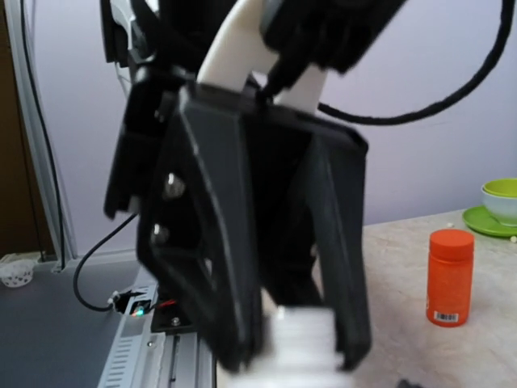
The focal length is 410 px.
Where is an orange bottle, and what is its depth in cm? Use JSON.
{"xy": [450, 277], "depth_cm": 43.0}
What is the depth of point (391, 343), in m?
0.439
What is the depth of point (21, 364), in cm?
45.9
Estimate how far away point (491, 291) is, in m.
0.503
